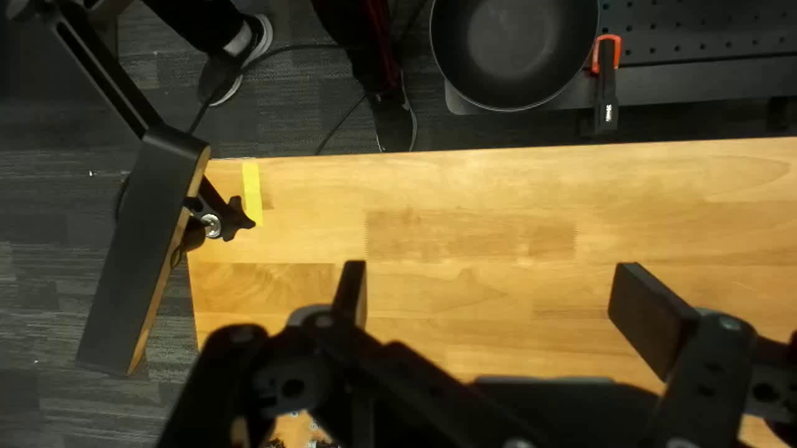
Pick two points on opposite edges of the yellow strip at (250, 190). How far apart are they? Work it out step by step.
True size: about 8.7 cm
Edge pixels: (248, 160), (254, 221)
Size in pixels = sqrt((254 - 248)^2 + (221 - 160)^2) = 61 px
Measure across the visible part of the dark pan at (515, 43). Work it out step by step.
True size: about 17.2 cm
Edge pixels: (433, 56), (588, 56)
Size in pixels = 588 - 433 = 155 px
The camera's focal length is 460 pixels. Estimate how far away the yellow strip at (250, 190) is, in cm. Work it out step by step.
Distance = focal length * true size / size in pixels = 460 * 8.7 / 61 = 65.6 cm
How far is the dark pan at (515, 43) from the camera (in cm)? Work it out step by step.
Distance = focal length * true size / size in pixels = 460 * 17.2 / 155 = 51.0 cm
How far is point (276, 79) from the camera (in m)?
1.418
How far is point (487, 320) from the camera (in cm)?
61.2
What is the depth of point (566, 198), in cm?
56.7
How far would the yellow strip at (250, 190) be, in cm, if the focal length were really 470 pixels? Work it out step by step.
Distance = focal length * true size / size in pixels = 470 * 8.7 / 61 = 67.0 cm
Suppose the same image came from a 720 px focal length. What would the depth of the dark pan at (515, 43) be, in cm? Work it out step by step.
Distance = focal length * true size / size in pixels = 720 * 17.2 / 155 = 79.9 cm
